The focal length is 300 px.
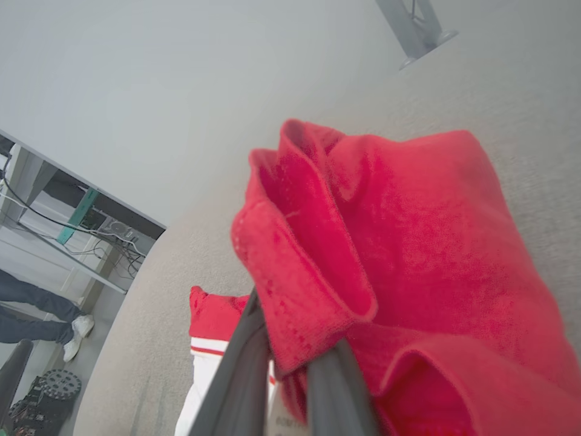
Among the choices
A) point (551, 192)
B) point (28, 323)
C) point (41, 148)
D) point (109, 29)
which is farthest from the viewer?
point (28, 323)

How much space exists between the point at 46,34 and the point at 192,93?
31.9 centimetres

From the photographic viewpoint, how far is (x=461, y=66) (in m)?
0.274

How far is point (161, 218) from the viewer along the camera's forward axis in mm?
1059

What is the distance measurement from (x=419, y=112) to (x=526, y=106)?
0.087 metres

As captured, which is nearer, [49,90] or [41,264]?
[49,90]

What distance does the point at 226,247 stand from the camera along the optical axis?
1.275 ft

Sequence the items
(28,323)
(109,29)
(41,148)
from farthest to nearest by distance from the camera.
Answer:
(28,323)
(41,148)
(109,29)

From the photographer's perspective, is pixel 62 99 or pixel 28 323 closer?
pixel 62 99

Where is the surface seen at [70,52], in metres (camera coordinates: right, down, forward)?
(-0.484, -0.363, 0.660)

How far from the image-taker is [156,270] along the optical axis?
0.590 metres

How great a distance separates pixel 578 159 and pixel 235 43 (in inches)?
24.27

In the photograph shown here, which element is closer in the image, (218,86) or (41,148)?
(218,86)

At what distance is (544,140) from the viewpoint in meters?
0.175

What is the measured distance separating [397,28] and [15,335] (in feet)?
7.275

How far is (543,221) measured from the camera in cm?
15.1

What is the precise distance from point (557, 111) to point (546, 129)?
0.045 feet

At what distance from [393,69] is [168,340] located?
627mm

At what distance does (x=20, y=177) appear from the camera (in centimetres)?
108.8

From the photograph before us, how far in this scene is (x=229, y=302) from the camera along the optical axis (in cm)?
26.2

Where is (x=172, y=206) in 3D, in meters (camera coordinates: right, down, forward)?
(-0.400, -0.037, 1.011)

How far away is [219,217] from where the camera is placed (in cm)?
48.5

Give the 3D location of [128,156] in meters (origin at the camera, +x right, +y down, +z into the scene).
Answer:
(-0.467, -0.176, 0.863)
